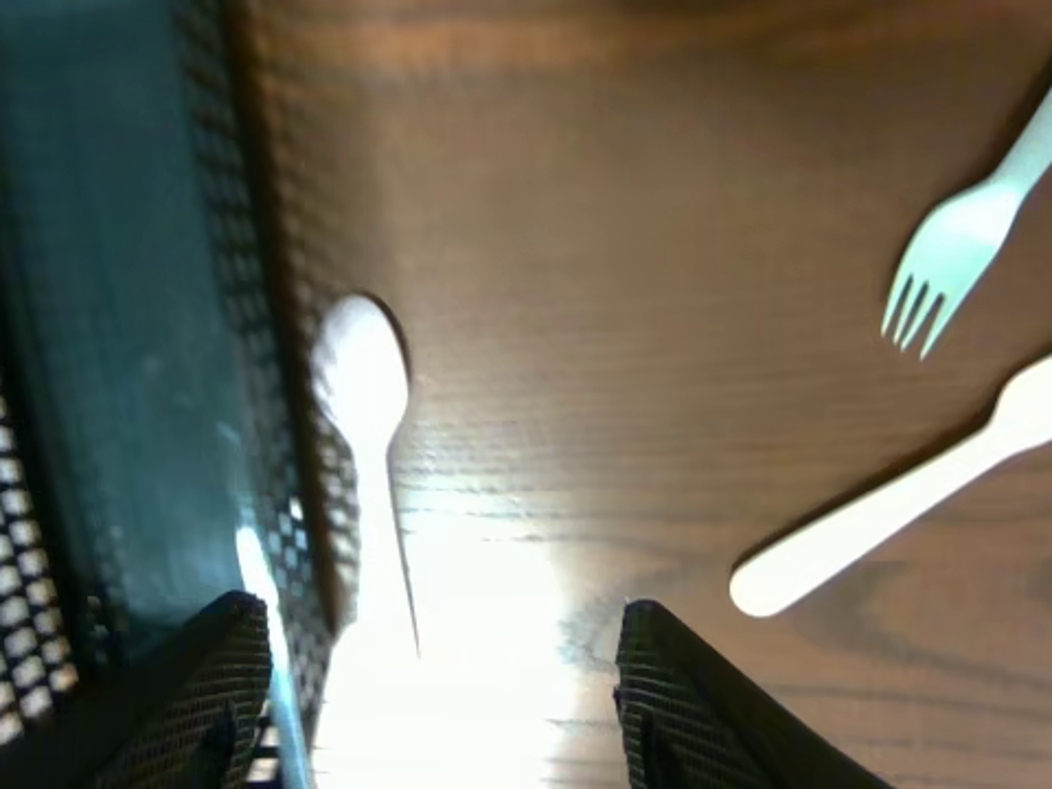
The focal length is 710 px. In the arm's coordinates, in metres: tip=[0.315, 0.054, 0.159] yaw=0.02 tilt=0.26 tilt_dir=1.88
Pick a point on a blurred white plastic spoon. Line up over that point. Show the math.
Blurred white plastic spoon: pixel (362, 406)
Spot straight below the gripper: (476, 406)
Offset right in the picture ≈ -0.042 m
Offset up in the picture ≈ -0.001 m
Picture right, in the arm's axes = (cos(yaw), sin(yaw)) = (cos(0.02), sin(0.02)) = (1.000, 0.020)
Picture up, in the arm's axes = (-sin(yaw), cos(yaw)) = (-0.020, 1.000)
Move = offset right × picture right + offset up × picture up = -0.042 × (1.000, 0.020) + (-0.001) × (-0.020, 1.000) = (-0.042, -0.002) m
Goal = tip + move = (0.315, 0.054) + (-0.042, -0.002) = (0.273, 0.052) m
Distance to move = √((-0.042)² + (-0.002)²) = 0.042 m
Already lined up (within 0.02 m)? 0.042 ≥ 0.02, so no
